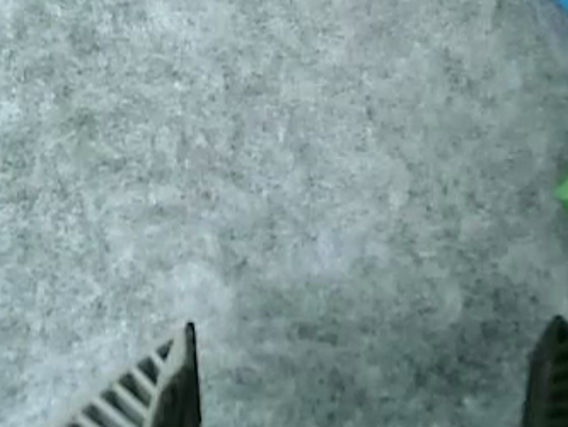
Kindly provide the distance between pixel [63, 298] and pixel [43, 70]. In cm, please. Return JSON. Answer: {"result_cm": 5.1}
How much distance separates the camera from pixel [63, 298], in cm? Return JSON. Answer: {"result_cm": 15.5}
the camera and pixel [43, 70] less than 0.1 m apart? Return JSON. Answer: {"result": false}
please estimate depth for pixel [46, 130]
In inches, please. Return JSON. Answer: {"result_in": 6.5}
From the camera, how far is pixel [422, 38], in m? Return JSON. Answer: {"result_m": 0.159}
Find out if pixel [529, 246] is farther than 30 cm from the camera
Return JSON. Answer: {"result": false}
